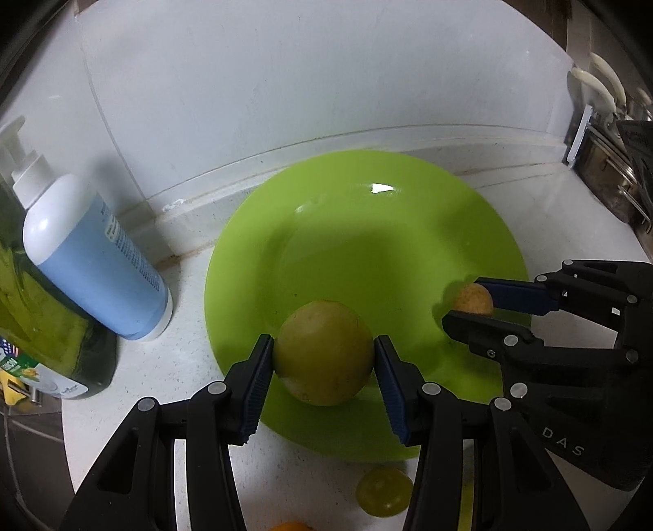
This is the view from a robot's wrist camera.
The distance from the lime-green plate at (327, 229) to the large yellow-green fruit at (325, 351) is 113 mm.
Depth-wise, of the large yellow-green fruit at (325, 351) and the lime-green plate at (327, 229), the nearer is the large yellow-green fruit.
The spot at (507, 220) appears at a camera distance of 209 mm.
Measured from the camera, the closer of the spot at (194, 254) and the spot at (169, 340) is the spot at (169, 340).
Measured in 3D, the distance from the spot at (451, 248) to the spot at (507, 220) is 110 mm.
